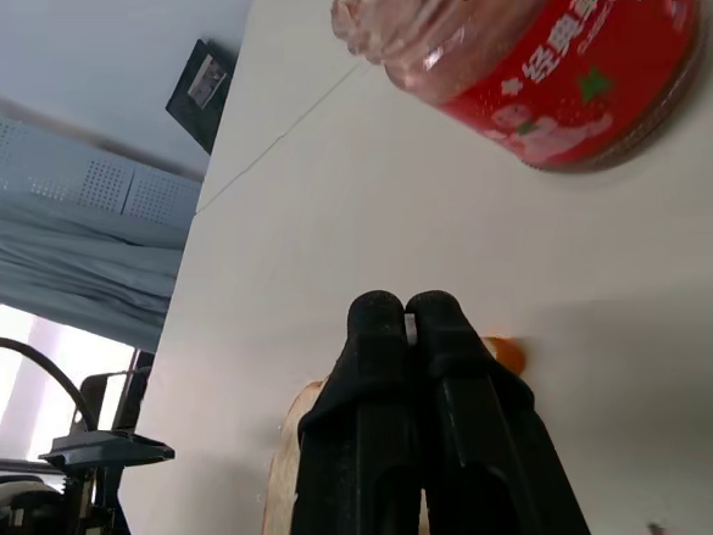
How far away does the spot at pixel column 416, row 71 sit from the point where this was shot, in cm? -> 11 cm.
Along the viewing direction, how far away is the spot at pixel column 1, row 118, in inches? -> 46 in.
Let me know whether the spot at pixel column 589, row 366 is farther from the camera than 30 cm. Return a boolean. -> False
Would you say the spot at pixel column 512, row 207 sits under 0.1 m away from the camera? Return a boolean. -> False
